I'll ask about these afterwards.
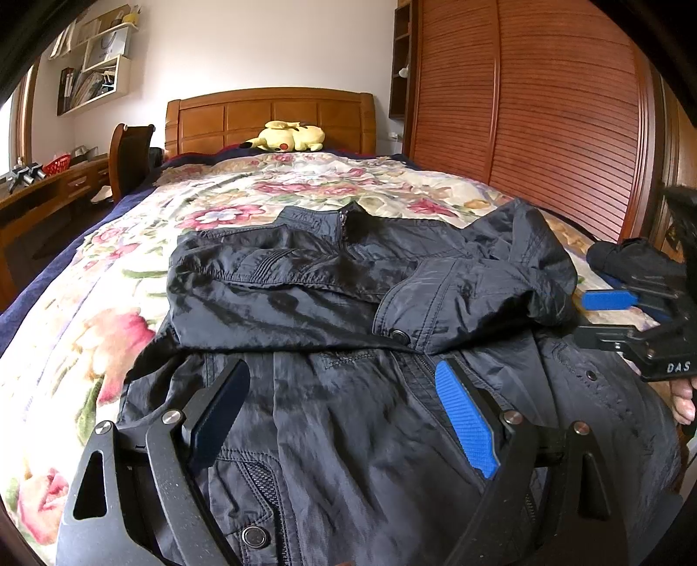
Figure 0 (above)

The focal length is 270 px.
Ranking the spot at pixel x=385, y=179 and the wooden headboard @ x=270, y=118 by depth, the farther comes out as the wooden headboard @ x=270, y=118.
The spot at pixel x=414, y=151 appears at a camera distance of 1432 mm.
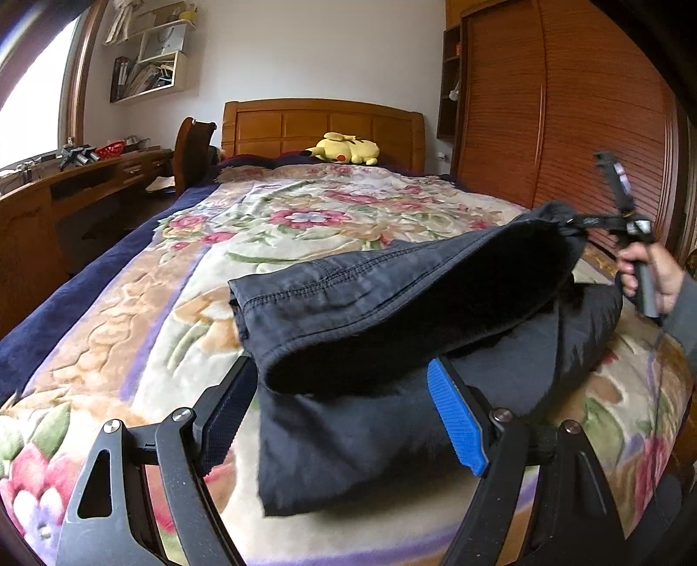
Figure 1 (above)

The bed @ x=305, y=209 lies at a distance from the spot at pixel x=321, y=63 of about 1488 mm.
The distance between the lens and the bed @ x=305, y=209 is 706 mm.
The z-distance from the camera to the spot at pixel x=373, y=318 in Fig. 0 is 256 mm.
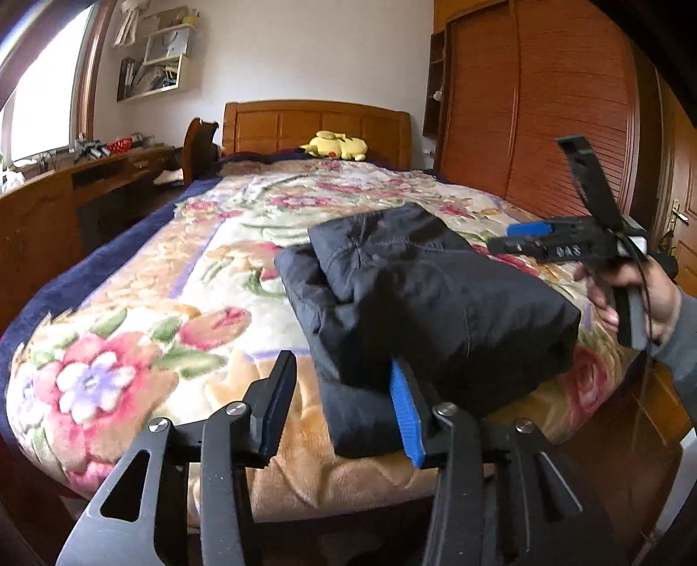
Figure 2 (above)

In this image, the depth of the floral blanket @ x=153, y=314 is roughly 264 mm.
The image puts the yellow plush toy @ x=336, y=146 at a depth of 1573 mm.
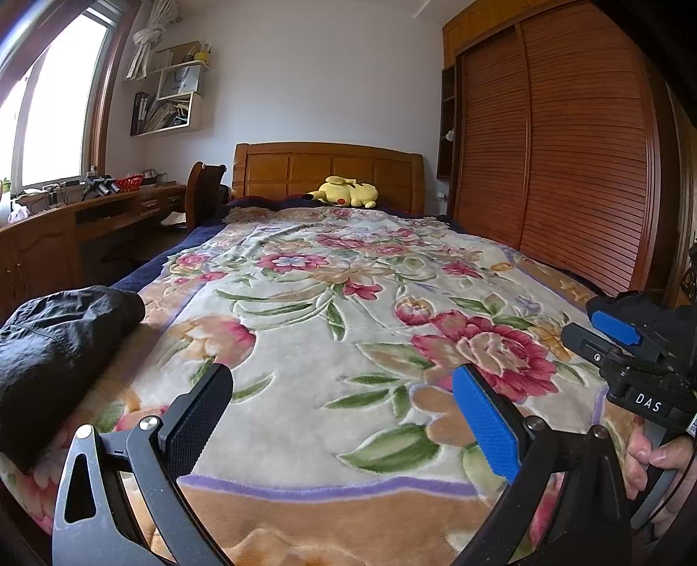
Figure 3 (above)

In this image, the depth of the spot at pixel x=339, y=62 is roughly 1490 mm.
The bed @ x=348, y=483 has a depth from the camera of 187 mm.
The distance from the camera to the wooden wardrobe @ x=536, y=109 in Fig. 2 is 786 mm.
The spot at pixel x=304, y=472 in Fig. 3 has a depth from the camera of 196 mm.
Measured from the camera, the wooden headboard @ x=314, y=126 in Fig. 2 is 1650 mm away.
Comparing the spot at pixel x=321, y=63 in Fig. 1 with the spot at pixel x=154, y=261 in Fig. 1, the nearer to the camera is the spot at pixel x=154, y=261 in Fig. 1.
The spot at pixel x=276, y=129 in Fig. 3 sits 1667 mm from the camera.
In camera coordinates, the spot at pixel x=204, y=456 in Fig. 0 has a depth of 61 mm.
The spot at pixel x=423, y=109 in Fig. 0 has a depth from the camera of 1254 mm.
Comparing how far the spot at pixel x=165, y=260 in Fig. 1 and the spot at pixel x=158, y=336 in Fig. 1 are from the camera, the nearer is the spot at pixel x=158, y=336 in Fig. 1.
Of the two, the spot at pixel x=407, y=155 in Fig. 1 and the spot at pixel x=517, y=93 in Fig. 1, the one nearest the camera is the spot at pixel x=517, y=93 in Fig. 1.
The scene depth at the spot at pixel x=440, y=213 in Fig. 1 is 818 mm.
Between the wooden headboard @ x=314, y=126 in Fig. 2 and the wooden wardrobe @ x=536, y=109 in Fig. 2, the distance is 1448 mm.
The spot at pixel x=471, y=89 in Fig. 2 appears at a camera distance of 1155 mm.
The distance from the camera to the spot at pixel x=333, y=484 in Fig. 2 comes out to 141 mm.
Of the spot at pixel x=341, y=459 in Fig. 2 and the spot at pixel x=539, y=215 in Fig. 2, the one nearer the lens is the spot at pixel x=341, y=459 in Fig. 2.
